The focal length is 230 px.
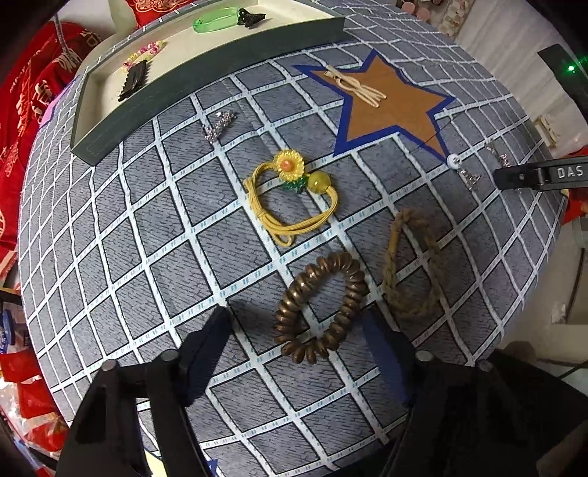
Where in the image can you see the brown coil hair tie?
(321,306)

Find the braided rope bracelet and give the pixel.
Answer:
(410,264)

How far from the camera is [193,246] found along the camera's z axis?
12.7 centimetres

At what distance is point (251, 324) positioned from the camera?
12.1 centimetres

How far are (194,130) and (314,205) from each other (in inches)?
4.25

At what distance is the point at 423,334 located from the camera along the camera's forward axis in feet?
0.391

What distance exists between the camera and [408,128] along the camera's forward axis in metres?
0.144

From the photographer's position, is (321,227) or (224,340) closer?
(224,340)

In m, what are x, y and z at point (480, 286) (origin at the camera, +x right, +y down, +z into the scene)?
(0.135, 0.026, 0.125)

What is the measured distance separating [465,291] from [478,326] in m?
0.031

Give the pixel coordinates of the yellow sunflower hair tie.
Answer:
[290, 198]

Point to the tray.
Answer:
[202,60]

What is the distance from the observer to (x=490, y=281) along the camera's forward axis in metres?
0.125

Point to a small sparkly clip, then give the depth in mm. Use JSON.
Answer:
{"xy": [218, 124], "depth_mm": 141}

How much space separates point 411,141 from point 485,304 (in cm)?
13.6

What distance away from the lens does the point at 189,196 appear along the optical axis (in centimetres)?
13.2

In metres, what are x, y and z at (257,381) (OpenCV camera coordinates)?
(-0.023, 0.076, 0.115)

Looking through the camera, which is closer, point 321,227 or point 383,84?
point 321,227

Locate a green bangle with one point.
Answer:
(215,22)

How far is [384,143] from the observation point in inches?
5.52

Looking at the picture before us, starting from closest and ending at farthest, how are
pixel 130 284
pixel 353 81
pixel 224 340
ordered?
pixel 224 340 → pixel 130 284 → pixel 353 81

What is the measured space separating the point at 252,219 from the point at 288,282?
0.138 ft

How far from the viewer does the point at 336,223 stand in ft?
0.424
